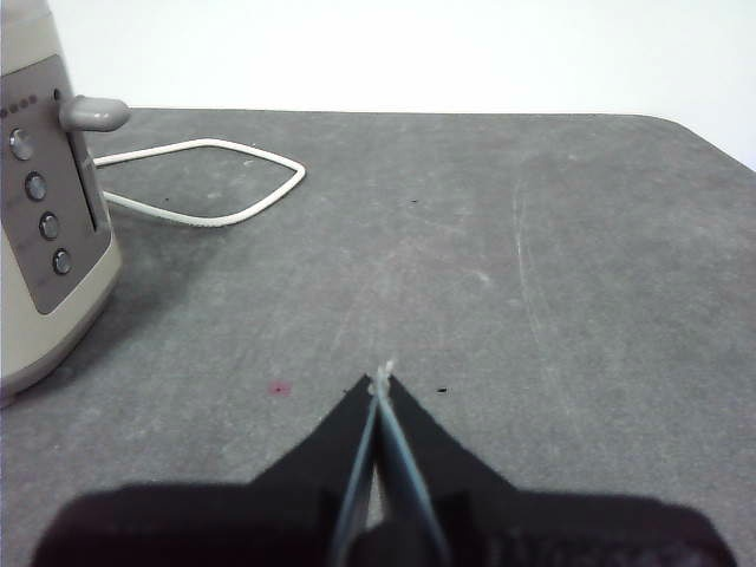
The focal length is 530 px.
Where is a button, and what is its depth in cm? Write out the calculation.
Location: (21, 144)
Edges: (16, 129), (25, 159)
Apparent span = √((25 − 16)² + (159 − 129)²) = 31 px
Real span ≈ 1.4 cm
Distance from the camera = focal length × real span / apparent span = 530 × 1.4 / 31 = 23.9 cm
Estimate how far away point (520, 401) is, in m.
0.285
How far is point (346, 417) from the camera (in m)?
0.103
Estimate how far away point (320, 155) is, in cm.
58.2
